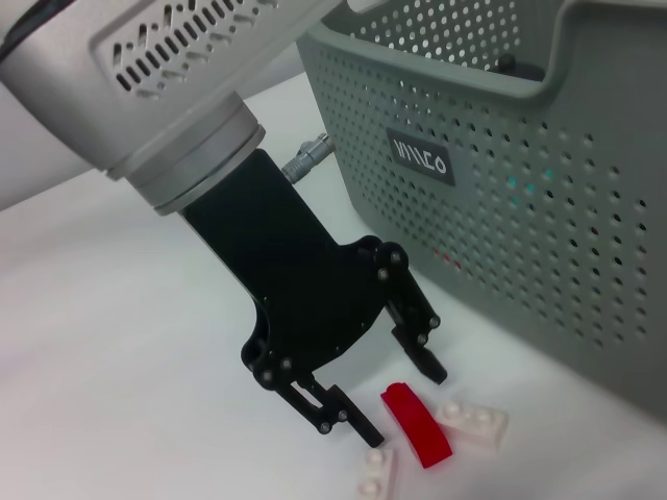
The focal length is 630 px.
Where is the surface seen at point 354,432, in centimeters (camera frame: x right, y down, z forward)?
(0.8, 9.4, 33.0)

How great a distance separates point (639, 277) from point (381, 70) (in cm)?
15.3

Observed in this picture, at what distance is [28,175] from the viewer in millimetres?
729

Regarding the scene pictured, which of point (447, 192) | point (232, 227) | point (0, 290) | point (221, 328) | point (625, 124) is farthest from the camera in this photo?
point (0, 290)

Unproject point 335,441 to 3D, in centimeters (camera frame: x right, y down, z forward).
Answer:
(-0.3, 9.8, 33.0)

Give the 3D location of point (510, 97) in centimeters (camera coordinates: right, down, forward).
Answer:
(6.3, -5.7, 23.5)

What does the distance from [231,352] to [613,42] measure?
11.60 inches

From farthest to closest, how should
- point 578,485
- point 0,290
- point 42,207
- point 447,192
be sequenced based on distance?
1. point 42,207
2. point 0,290
3. point 447,192
4. point 578,485

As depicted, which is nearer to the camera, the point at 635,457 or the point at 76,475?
the point at 635,457

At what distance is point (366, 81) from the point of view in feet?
1.115

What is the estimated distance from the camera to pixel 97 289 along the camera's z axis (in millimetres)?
520

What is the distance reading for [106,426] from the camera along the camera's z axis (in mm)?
388

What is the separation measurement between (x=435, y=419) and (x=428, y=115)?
0.149 m

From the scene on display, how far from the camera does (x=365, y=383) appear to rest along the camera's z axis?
1.164 ft

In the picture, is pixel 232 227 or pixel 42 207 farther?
pixel 42 207

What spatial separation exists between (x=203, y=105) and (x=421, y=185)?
162mm

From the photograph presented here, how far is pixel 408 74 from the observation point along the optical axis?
287 mm

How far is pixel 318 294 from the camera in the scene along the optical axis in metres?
0.262

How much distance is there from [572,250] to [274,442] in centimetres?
18.4

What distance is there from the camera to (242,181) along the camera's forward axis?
9.22 inches

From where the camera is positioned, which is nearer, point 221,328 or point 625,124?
point 625,124

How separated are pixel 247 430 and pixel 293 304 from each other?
126mm

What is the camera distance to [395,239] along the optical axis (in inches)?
16.62
